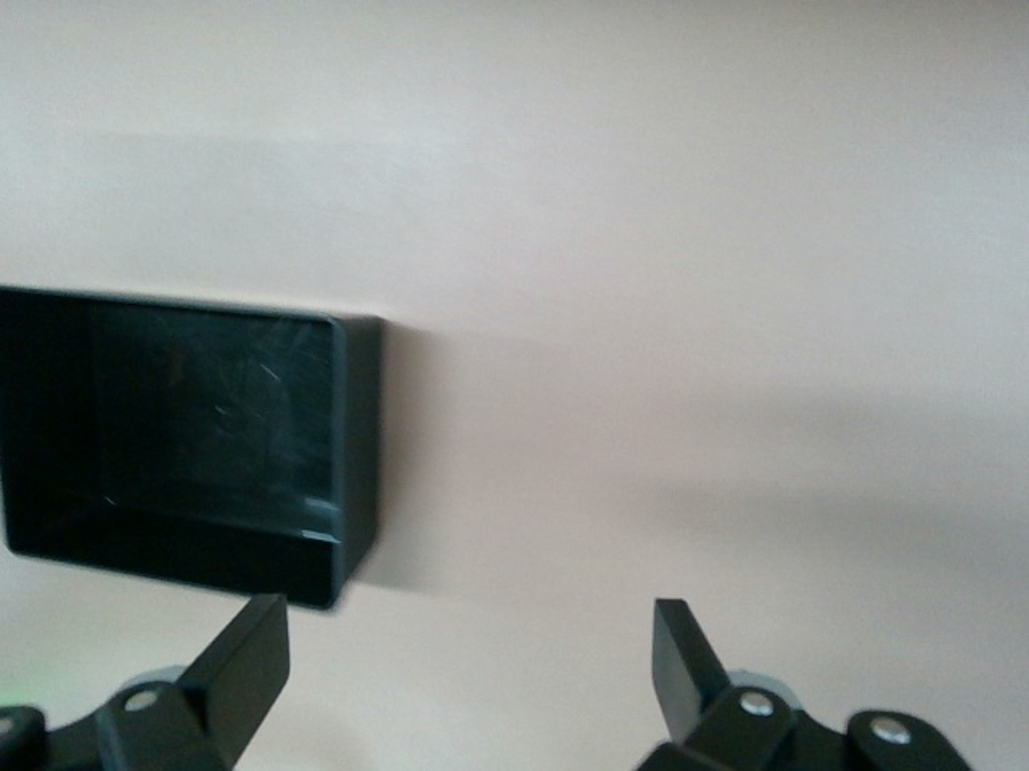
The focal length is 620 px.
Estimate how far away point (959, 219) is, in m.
0.449
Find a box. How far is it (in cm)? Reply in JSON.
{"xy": [187, 442], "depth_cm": 60.3}
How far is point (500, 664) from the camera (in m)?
0.589
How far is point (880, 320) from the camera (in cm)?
47.2
